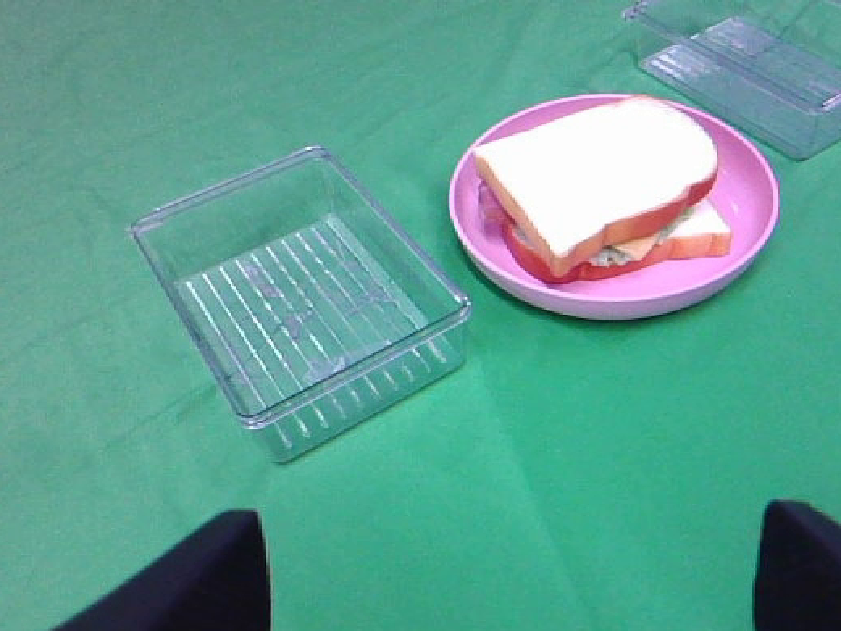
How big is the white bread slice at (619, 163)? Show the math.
True size ~ 13.8 cm
Opposite edges: (510, 216), (698, 125)
Size in the image = sqrt((698 - 510)**2 + (216 - 125)**2) = 209 px
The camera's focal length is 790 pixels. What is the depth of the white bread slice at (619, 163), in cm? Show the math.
Distance = focal length * true size / size in the image = 790 * 13.8 / 209 = 52.2 cm
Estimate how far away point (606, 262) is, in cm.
48.8
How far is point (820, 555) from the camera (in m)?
0.099
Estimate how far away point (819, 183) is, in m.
0.559
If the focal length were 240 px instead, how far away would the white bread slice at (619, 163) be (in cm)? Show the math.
Distance = focal length * true size / size in the image = 240 * 13.8 / 209 = 15.8 cm
